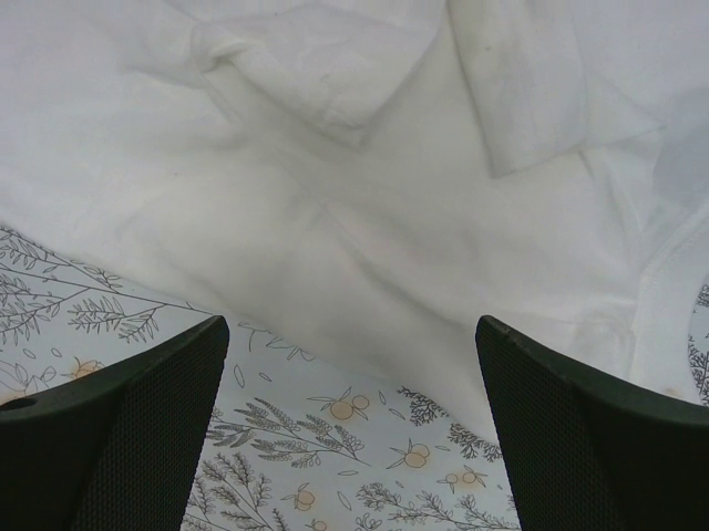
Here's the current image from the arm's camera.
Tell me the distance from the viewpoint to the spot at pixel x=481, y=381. 21.3 cm.
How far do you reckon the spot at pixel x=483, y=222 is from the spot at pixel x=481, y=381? 7.8 cm.
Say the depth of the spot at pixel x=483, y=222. 19.4 cm.
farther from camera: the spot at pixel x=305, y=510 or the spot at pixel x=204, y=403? The spot at pixel x=305, y=510.
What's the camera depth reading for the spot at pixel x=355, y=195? 19.5 cm.
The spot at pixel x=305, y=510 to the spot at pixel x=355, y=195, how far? 17.7 cm.
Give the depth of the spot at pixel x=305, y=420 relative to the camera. 22.7 cm.
